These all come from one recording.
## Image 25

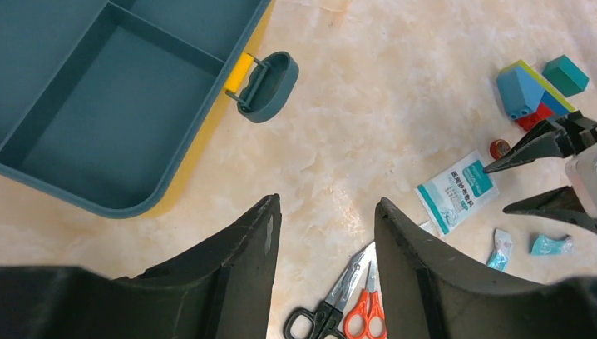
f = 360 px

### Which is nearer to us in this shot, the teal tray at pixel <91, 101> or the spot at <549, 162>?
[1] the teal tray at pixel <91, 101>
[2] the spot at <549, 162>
1

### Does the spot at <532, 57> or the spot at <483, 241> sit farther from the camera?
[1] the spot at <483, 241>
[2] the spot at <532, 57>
2

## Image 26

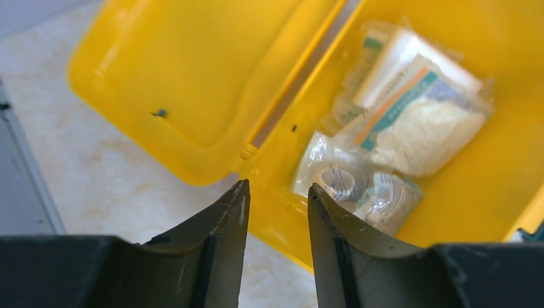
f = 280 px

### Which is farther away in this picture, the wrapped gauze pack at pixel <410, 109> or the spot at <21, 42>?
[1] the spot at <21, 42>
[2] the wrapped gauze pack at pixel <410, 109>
1

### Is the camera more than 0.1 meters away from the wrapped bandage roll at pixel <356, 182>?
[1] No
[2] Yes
2

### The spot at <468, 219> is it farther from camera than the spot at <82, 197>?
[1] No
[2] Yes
1

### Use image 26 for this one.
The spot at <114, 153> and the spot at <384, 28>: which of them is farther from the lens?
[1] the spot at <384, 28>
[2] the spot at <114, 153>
2

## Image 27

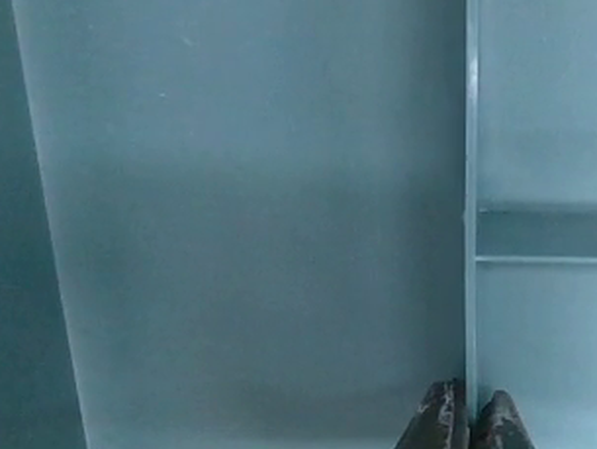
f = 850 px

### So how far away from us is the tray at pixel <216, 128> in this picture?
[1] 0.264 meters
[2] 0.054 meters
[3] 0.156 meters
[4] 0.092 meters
3

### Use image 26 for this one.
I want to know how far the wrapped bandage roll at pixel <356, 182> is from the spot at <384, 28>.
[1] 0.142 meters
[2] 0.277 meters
1

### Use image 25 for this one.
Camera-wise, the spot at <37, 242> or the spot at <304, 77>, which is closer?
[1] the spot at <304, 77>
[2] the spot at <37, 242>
2

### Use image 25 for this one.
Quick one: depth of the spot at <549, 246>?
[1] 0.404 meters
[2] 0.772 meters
1

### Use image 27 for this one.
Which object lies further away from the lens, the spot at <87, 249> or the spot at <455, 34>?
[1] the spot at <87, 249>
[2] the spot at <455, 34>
1

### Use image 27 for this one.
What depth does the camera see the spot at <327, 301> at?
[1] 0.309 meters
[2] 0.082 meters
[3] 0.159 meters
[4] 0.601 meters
3

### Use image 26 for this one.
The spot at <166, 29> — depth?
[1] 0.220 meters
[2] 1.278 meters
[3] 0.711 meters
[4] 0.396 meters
1

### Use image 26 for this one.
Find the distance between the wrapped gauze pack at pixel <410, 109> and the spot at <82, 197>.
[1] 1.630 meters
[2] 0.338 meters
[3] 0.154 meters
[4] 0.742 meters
2

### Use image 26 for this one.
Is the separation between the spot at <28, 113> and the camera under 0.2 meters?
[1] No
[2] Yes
1

